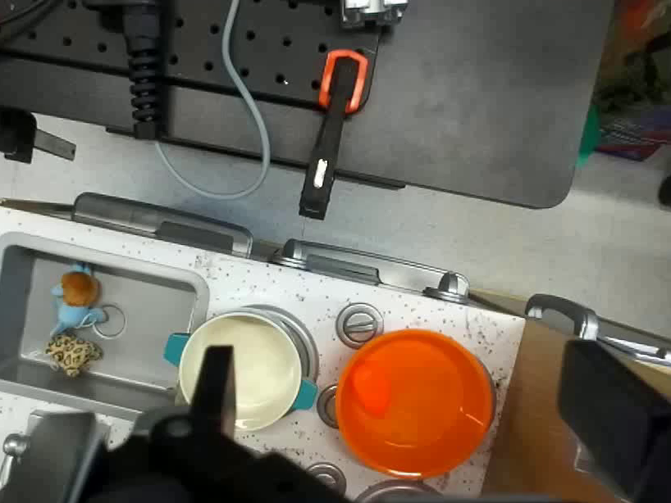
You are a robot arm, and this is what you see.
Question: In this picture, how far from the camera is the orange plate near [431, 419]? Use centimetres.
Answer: Close to 67.4cm.

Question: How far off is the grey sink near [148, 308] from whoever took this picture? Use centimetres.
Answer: Around 74.4cm.

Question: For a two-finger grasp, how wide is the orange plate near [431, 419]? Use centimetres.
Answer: That'd be about 16.8cm.

